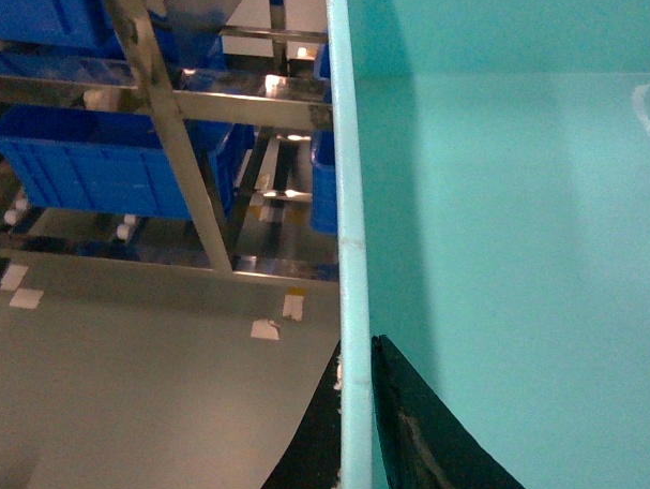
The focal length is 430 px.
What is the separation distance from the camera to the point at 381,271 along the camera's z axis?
16.3 centimetres

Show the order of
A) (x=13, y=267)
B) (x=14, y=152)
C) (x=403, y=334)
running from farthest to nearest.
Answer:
(x=13, y=267) → (x=14, y=152) → (x=403, y=334)

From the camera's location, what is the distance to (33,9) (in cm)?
44.8

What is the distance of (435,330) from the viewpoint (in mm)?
156

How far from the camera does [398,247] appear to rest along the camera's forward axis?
0.167m

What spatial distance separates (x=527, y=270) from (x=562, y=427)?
0.183ft

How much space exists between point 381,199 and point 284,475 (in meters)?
0.127

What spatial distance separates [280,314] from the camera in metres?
1.034

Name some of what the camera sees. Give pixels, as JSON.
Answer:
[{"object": "floor", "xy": [114, 383]}]

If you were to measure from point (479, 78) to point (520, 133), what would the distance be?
3.0 cm

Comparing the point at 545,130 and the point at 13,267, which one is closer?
the point at 545,130

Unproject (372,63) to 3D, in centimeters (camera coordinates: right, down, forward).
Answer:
(2.0, -7.6, 18.4)

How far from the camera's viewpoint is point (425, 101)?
0.612ft

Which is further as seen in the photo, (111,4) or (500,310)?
(111,4)

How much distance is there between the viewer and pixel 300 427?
0.227 feet

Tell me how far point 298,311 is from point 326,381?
0.973 m

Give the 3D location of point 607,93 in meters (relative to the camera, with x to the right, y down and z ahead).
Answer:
(0.122, -0.065, 0.188)

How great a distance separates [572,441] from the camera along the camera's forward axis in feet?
0.473
